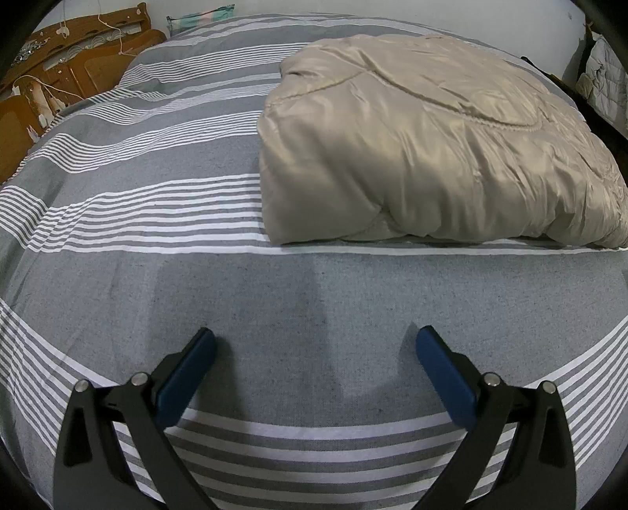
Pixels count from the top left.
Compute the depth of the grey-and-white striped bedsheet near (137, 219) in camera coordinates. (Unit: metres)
around 0.167 metres
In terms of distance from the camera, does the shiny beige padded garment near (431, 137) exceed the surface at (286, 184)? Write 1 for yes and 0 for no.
0
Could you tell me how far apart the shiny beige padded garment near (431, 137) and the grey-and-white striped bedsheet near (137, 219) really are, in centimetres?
around 22.1 centimetres
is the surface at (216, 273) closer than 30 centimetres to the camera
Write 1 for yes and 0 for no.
1
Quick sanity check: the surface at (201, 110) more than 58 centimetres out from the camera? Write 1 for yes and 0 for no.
0
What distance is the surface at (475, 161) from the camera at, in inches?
around 3.5 inches
